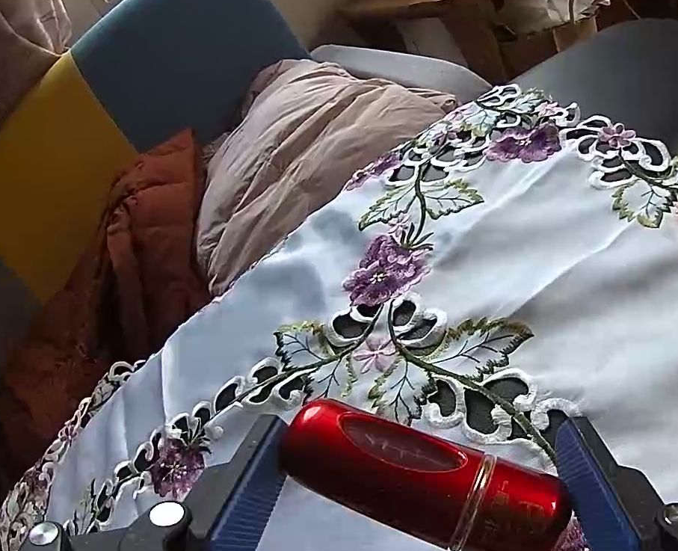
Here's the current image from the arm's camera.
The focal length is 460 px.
Query: how far away is the surface at column 597, row 120 from the camera in this shot
A) 0.568m B) 0.297m
Result: B
Query: how far away is the surface at column 194, row 15 from the camera in this shot
A) 0.262m B) 0.443m C) 1.271m D) 0.751m
Result: D
Query: how far away is the glossy red metal tube at column 426, row 487 from the camera in this shot
A) 0.051m B) 0.092m
Result: B
Query: how far away is the surface at column 510, row 228 from the camera in this shot
A) 0.275m B) 0.467m C) 0.095m D) 0.162m
Result: A
Query: how far away is the surface at column 522, row 11 from the camera in this shot
A) 0.498m B) 0.225m C) 0.741m D) 0.335m
Result: C
Query: how far away is the surface at column 350, row 168 from the camera in this shot
A) 1.108m B) 0.470m C) 0.306m D) 0.722m
Result: B
Query: How far into the scene is the surface at column 519, row 64, counting from the camera?
A) 0.800m B) 0.490m
Result: A
Query: distance from camera to the surface at column 528, row 186?
A) 0.290m B) 0.086m C) 0.158m D) 0.533m
Result: A
